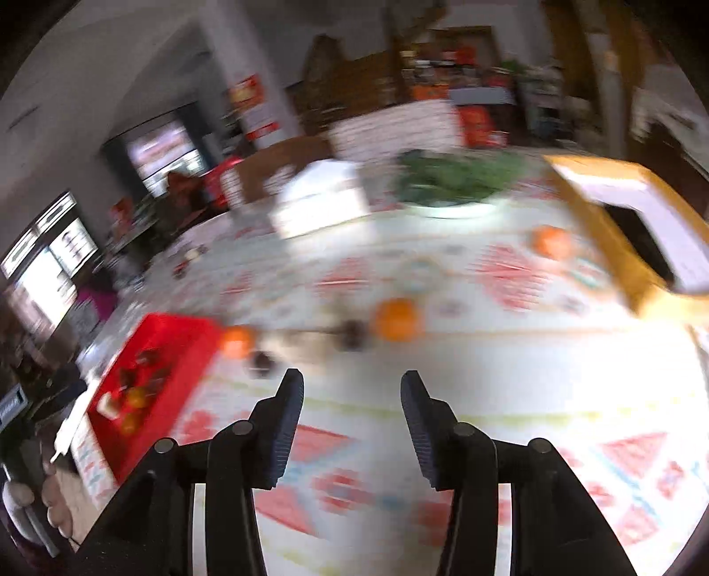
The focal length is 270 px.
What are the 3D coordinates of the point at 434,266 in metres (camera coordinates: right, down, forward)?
(0.088, -0.041, 0.274)

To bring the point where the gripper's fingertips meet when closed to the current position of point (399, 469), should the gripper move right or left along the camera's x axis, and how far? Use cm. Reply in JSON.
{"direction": "right", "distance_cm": 3.0}

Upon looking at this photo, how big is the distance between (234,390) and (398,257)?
22.8 cm

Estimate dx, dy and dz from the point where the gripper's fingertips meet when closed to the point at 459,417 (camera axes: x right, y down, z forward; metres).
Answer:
(0.071, 0.037, 0.031)

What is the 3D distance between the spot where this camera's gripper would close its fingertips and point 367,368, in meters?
0.09

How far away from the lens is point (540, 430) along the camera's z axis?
0.423ft

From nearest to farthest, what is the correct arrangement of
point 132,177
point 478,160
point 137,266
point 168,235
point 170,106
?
point 478,160 < point 137,266 < point 168,235 < point 132,177 < point 170,106

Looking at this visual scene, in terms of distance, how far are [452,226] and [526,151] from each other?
14.53 inches

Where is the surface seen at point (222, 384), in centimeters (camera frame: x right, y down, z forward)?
(-13.5, 8.3, 25.8)

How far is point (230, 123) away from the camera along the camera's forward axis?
5048 millimetres

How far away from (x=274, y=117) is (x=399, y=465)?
276.4 centimetres

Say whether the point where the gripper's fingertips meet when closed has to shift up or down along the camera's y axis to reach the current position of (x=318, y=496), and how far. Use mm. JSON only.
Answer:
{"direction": "down", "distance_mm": 92}

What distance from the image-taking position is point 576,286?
18.6cm

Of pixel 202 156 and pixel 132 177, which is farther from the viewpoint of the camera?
pixel 202 156

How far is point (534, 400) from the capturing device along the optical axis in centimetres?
14.4

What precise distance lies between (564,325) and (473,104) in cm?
270.7

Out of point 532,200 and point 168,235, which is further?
point 168,235

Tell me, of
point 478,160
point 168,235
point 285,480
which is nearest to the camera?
point 285,480

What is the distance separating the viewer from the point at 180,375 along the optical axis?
9.73 inches

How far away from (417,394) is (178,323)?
376 millimetres

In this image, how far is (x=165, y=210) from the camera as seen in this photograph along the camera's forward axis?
281.4cm

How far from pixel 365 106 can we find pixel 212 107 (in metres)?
4.64

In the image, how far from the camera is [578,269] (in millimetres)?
197

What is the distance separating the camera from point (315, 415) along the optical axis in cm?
19.9

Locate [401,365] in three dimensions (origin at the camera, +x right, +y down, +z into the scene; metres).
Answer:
(0.040, 0.046, 0.206)

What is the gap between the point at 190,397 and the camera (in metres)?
0.26
